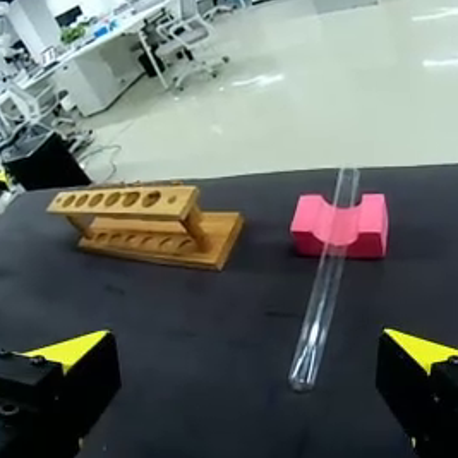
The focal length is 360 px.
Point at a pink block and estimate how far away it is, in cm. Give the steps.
Location: (357, 225)
Edges: (292, 226), (386, 226)
Apparent size = 386 - 292 = 94 px
True size ~ 8.1 cm
Distance = focal length * true size / apparent size = 360 * 8.1 / 94 = 31.0 cm
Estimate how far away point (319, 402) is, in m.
0.232
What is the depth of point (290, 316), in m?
0.294
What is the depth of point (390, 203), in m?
0.343
